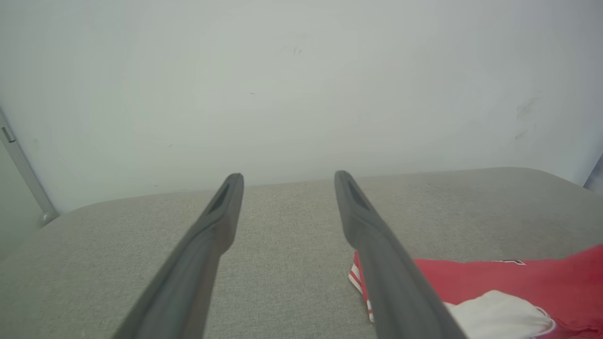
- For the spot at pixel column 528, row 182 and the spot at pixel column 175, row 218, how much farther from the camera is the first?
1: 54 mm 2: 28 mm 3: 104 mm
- 3: 104 mm
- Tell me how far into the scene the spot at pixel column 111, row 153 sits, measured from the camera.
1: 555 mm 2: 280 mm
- 1: 555 mm
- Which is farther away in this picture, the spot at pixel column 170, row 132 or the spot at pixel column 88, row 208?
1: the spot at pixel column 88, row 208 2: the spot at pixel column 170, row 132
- 2: the spot at pixel column 170, row 132
